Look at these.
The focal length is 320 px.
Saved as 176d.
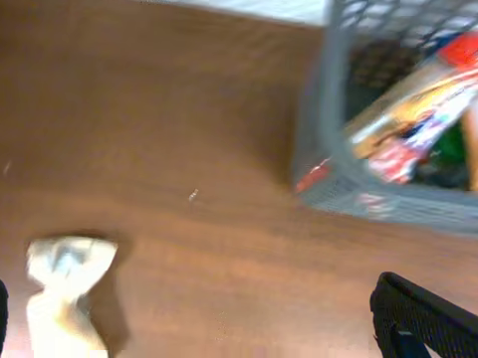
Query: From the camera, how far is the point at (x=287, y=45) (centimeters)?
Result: 63.5
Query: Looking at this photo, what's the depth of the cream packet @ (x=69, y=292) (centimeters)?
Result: 43.0
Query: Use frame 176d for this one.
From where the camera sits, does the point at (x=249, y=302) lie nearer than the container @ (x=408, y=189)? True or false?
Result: False
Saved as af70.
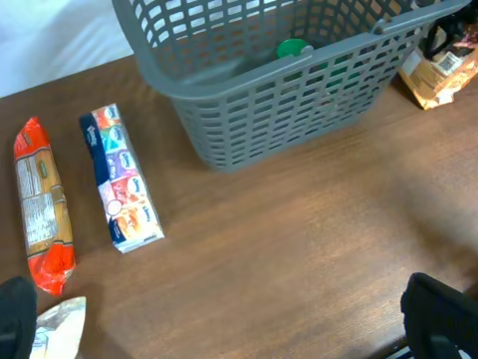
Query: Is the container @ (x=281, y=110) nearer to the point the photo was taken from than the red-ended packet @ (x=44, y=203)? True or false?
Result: True
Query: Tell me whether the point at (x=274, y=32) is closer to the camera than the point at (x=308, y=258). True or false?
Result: False
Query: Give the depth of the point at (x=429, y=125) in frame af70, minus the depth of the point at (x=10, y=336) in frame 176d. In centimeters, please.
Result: 56.1
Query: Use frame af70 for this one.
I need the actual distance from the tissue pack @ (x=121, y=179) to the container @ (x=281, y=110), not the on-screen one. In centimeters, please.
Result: 28.6
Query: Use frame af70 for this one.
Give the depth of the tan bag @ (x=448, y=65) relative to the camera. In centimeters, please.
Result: 57.2
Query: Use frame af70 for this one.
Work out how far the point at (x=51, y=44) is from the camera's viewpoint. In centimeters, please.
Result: 64.5
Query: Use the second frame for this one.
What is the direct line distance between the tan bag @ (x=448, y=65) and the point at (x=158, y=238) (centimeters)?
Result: 59.3
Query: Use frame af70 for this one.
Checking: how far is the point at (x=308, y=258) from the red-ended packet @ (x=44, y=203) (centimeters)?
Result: 44.5
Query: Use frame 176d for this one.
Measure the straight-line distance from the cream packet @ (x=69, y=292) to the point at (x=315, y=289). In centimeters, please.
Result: 36.5
